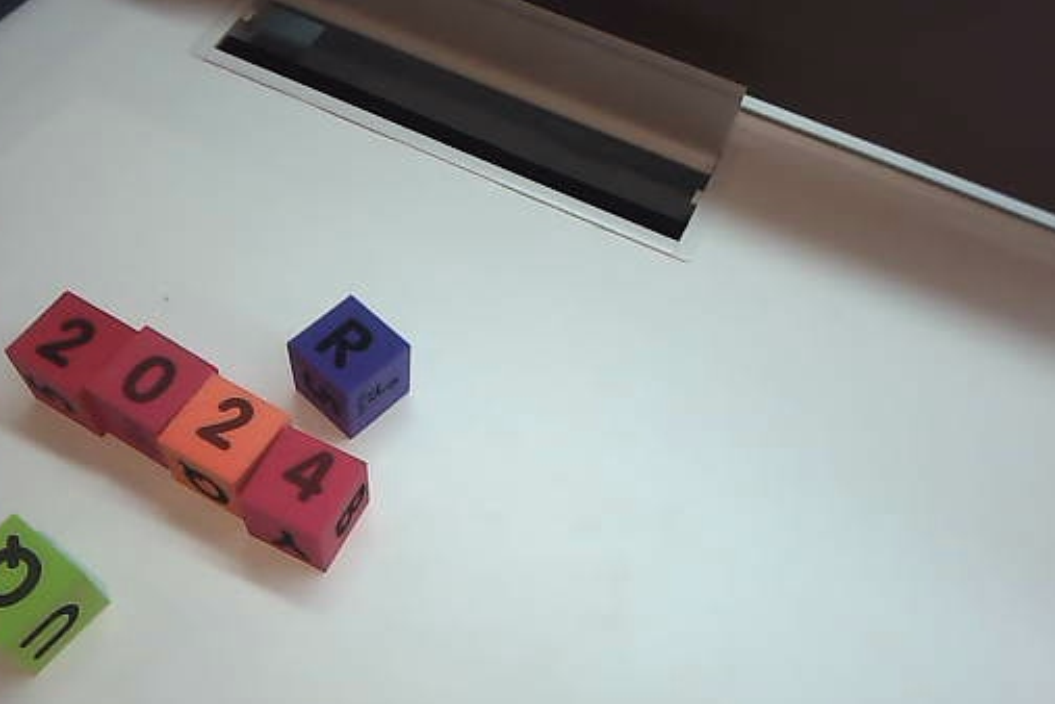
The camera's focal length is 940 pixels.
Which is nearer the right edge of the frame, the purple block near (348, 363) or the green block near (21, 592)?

the purple block

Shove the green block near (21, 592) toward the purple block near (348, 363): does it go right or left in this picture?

right

